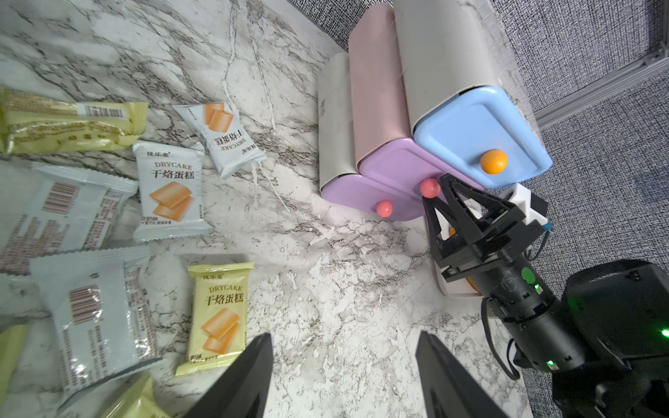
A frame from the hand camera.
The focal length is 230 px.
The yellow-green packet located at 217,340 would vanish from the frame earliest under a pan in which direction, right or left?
Right
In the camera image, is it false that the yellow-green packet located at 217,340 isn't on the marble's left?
Yes
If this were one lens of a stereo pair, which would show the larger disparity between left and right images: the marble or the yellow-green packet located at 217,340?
The yellow-green packet
